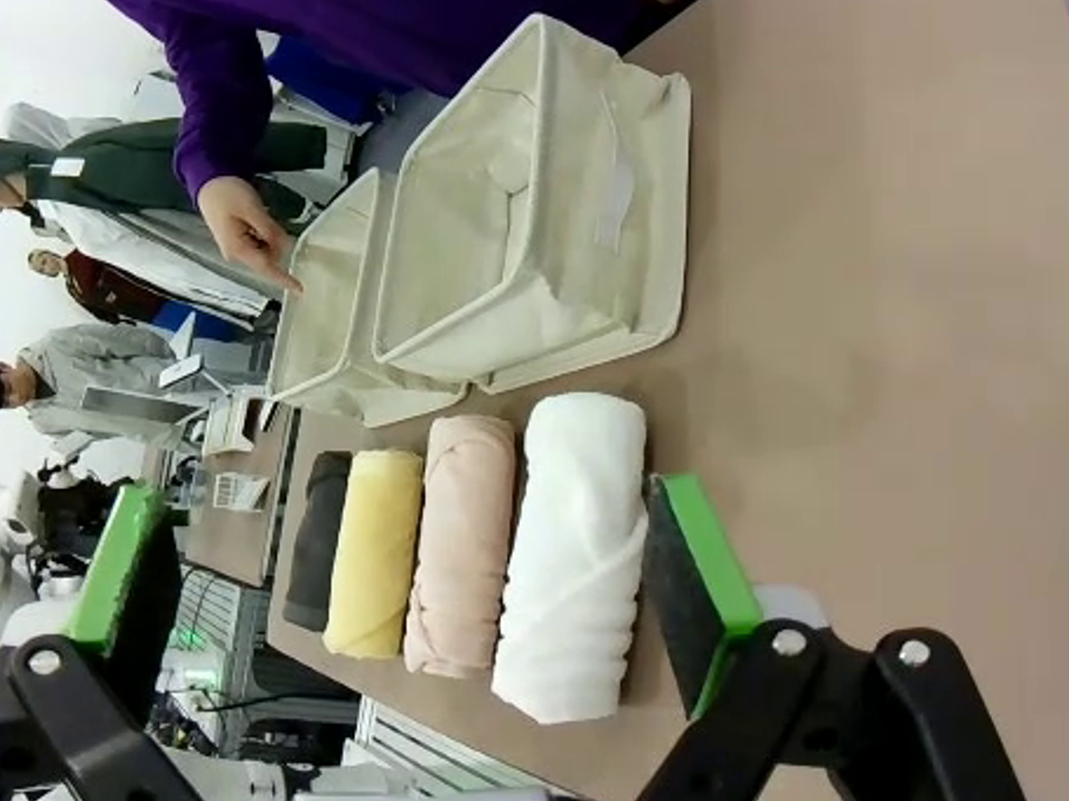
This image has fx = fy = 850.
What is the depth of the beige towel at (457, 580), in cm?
69.4
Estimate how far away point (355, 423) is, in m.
1.103
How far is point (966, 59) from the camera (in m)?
0.393
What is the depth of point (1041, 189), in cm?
33.6
